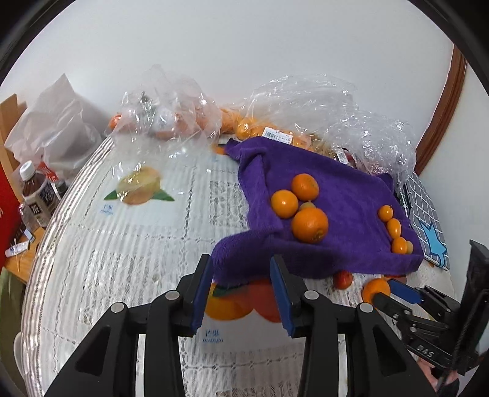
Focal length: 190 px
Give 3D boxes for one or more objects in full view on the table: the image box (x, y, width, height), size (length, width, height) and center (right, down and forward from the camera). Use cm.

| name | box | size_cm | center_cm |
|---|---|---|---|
| small red fruit | [333, 270, 20, 20] | [2.1, 1.9, 1.9] | [10.9, 9.1, 17.7] |

